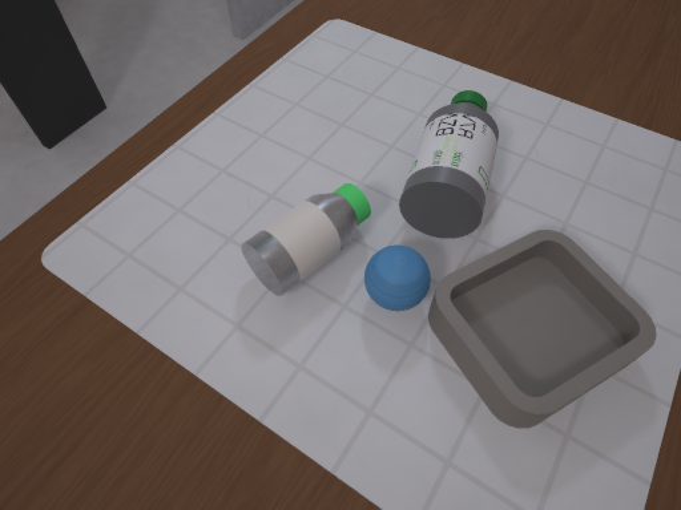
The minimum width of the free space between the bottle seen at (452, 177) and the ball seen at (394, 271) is 0.036 m.
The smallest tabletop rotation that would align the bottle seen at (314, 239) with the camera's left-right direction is 43 deg.
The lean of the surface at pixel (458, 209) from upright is 0 deg.
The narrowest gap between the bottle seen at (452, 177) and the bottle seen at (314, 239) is 0.021 m.
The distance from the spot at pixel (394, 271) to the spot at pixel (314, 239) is 0.056 m.
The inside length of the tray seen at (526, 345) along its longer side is 0.090 m.
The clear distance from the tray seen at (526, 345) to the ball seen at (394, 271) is 0.004 m.
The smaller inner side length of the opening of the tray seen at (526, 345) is 0.079 m.
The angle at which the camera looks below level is 56 deg.
